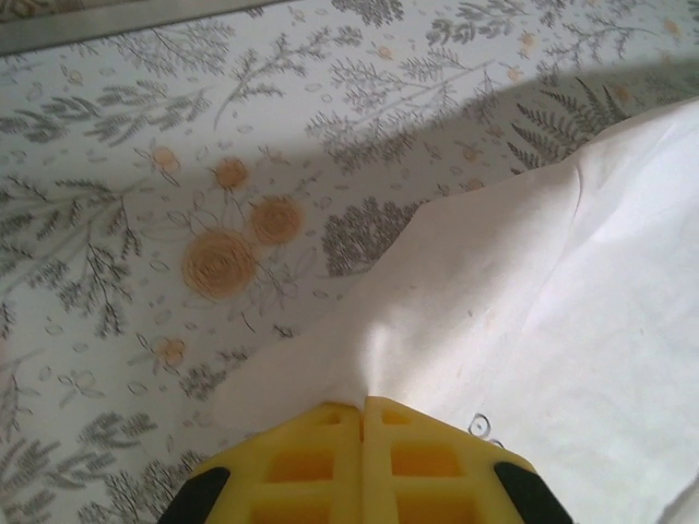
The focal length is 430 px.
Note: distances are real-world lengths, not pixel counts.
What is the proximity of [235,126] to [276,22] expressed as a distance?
86 mm

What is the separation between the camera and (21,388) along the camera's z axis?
0.652 ft

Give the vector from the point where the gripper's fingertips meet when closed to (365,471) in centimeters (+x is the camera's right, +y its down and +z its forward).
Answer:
(0.0, -0.3, -3.1)

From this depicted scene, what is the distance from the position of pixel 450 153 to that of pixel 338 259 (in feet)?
0.38

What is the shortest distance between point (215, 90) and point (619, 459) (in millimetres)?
350

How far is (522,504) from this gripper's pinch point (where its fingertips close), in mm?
44

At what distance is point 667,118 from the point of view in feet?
0.90

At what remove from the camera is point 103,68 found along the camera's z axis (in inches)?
9.74

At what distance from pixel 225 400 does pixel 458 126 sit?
0.778ft

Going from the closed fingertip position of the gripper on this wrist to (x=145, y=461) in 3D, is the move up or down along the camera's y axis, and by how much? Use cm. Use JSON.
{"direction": "down", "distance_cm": 6.2}

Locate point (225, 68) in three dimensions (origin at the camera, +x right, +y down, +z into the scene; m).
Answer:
(-0.081, -0.124, 0.268)

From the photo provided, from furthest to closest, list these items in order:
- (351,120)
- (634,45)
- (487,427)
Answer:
(634,45)
(351,120)
(487,427)

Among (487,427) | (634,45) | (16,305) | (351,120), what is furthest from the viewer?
(634,45)

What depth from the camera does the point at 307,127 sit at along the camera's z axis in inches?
10.75

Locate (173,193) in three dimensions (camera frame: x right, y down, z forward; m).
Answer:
(-0.102, -0.039, 0.240)

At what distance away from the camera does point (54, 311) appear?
0.21 metres

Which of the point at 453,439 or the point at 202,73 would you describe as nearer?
the point at 453,439

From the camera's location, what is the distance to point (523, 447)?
25.8cm

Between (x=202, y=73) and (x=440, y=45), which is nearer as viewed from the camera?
(x=202, y=73)

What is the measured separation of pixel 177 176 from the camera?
243 mm

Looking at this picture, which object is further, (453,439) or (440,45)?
(440,45)

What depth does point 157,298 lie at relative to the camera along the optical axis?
0.22m

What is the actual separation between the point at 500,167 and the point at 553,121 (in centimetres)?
7.1

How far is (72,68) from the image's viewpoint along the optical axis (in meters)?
0.24

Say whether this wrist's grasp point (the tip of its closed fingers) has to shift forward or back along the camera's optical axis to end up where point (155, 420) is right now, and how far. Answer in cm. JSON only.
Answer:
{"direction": "forward", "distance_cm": 11.6}

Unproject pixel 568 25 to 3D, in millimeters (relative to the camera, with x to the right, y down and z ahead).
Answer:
(187, -206, 365)

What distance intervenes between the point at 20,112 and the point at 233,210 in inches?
4.87
